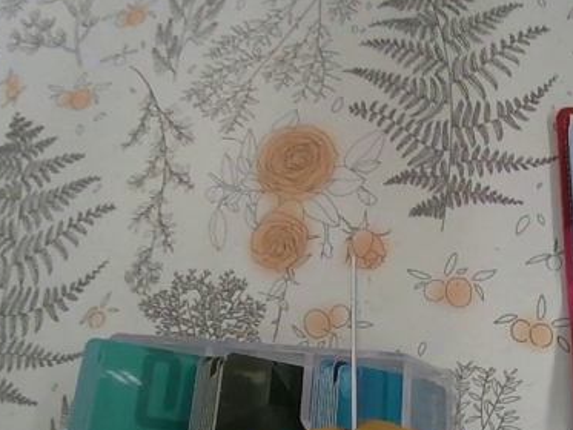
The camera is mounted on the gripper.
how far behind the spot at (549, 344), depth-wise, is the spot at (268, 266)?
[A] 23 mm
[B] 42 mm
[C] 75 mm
B
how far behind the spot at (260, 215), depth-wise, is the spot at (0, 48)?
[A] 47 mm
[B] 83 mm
B
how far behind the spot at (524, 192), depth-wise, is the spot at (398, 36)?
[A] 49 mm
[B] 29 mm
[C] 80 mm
A
